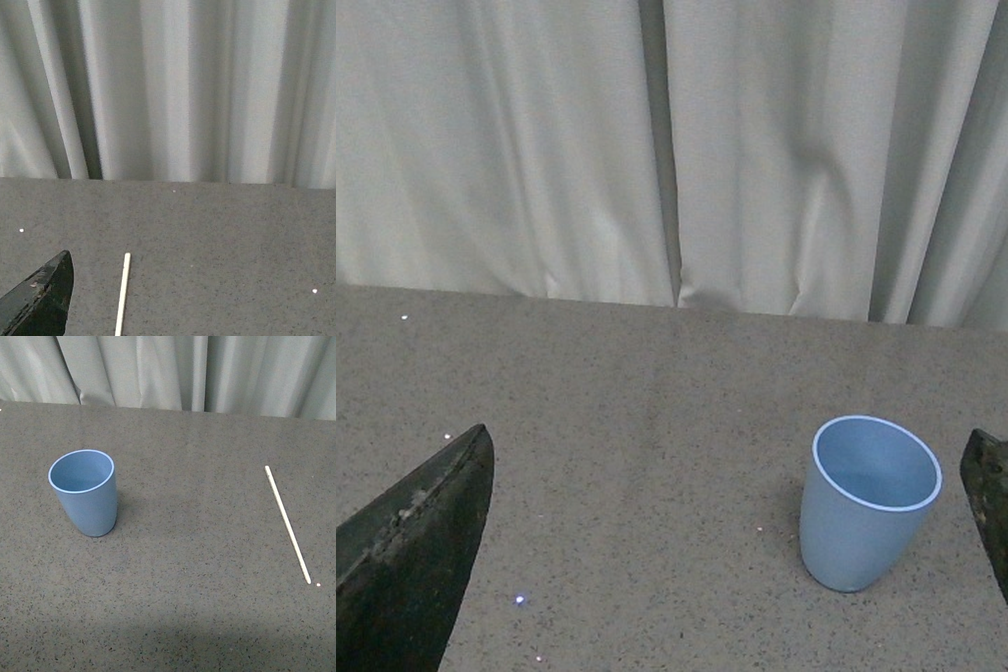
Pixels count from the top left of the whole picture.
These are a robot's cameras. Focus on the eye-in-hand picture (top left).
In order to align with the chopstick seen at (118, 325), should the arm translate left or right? Left.
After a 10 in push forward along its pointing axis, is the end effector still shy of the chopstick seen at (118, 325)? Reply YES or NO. NO.
